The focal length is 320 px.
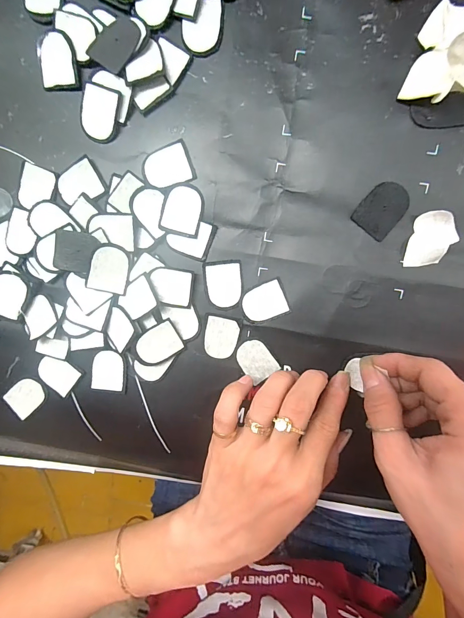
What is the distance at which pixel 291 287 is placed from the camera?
0.228 m

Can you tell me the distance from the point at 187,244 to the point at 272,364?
106mm

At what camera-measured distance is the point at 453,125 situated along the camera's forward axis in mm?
205

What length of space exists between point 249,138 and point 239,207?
4.5 cm

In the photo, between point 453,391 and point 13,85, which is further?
point 13,85

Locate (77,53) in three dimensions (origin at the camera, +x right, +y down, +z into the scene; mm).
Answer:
(-101, -167, 210)

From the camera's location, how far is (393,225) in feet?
0.710

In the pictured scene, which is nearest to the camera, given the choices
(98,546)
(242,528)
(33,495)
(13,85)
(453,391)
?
(453,391)

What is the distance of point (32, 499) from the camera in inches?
42.07

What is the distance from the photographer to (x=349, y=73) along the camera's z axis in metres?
0.206

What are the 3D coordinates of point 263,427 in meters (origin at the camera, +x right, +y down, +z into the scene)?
(0.019, 0.071, 0.193)

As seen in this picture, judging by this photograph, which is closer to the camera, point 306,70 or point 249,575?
point 306,70

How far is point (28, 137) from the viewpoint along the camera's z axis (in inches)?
8.81

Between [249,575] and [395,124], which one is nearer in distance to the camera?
[395,124]

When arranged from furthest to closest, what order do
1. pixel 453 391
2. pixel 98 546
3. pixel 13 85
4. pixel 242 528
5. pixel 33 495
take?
pixel 33 495 → pixel 98 546 → pixel 13 85 → pixel 242 528 → pixel 453 391

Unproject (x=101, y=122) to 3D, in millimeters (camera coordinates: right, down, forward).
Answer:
(-87, -126, 215)

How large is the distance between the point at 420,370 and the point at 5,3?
13.98 inches

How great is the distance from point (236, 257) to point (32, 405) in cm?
19.3

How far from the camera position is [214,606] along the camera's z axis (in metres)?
0.247

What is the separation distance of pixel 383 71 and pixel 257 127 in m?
0.085

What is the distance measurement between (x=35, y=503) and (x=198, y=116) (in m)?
1.319

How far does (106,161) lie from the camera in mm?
222

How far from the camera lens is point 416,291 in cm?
22.2
